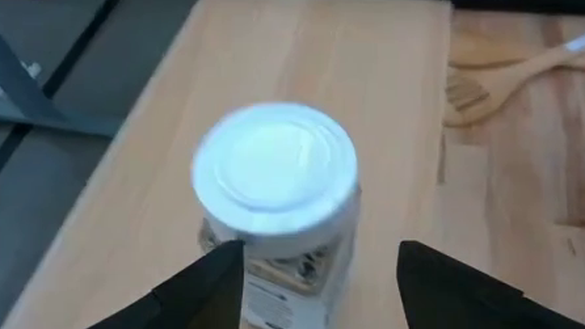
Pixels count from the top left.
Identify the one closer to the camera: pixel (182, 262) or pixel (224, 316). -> Pixel (224, 316).
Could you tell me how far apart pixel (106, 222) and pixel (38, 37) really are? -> Around 215.8 centimeters.
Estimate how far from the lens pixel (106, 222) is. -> Around 22.5 centimeters.
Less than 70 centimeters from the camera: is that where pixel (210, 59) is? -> Yes.
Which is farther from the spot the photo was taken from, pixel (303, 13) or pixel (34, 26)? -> Pixel (34, 26).
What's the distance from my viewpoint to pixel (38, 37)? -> Around 197.1 centimeters.
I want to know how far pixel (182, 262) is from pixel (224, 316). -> Around 13.2 centimeters.
